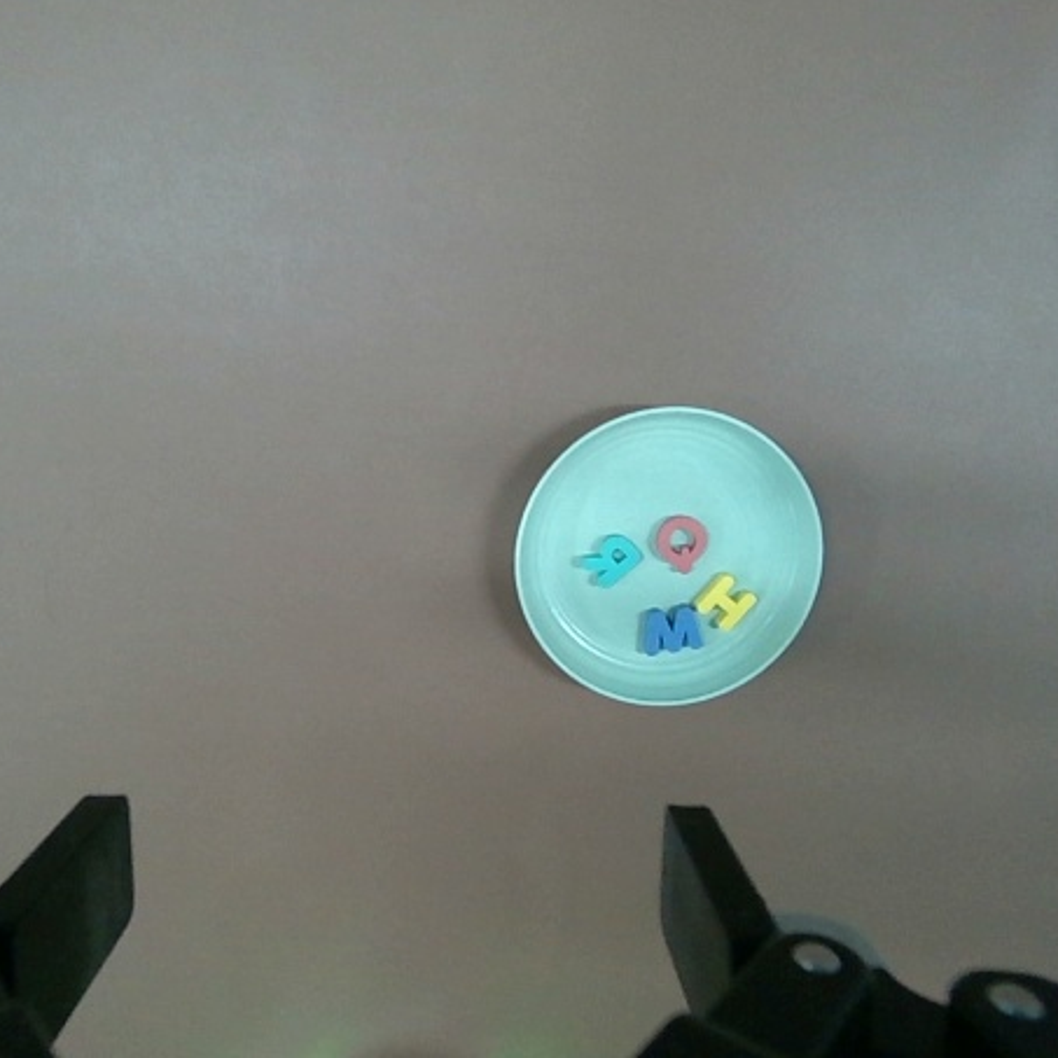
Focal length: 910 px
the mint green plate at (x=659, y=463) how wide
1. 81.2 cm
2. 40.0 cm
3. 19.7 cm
3.
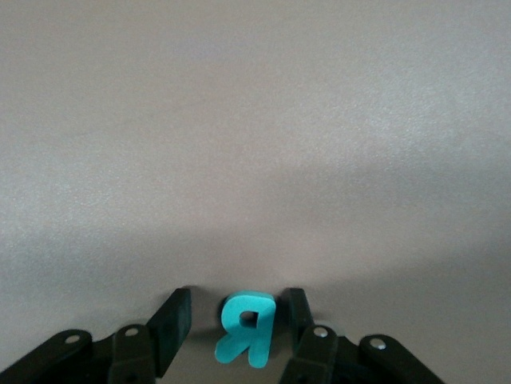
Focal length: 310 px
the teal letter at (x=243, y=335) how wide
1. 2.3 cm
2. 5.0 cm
1.
